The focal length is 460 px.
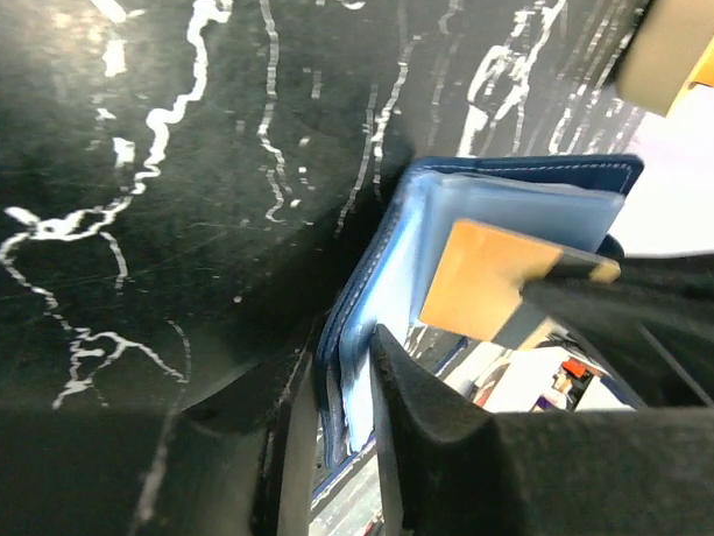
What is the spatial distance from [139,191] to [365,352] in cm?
8.7

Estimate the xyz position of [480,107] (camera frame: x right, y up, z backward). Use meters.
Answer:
(0.046, 0.060, -0.172)

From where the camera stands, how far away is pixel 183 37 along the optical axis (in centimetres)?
7.1

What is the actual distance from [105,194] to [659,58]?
0.357m

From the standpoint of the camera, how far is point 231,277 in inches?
4.42

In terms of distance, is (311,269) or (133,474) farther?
(311,269)

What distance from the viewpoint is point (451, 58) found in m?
0.137

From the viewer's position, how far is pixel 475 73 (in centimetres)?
15.5

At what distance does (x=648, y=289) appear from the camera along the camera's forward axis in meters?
0.149

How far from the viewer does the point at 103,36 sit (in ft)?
0.203

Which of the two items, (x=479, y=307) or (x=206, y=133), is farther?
(x=479, y=307)

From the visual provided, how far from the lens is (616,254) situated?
0.539 ft

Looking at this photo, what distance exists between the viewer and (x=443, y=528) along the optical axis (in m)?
0.055

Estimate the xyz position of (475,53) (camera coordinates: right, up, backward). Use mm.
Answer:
(38, 69, -147)

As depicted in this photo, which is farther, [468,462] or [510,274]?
[510,274]

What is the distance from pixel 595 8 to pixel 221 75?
21.1 centimetres

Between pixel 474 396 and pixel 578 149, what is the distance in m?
0.522

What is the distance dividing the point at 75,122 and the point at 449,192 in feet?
0.369

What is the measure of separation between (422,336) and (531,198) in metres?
0.165

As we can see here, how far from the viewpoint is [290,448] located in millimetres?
86

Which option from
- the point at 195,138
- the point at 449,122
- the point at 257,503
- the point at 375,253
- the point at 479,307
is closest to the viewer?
the point at 257,503

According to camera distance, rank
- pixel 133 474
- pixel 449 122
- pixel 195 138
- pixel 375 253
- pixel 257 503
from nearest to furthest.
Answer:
1. pixel 133 474
2. pixel 257 503
3. pixel 195 138
4. pixel 375 253
5. pixel 449 122

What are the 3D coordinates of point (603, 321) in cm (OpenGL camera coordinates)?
(8.4, -1.8, -15.5)
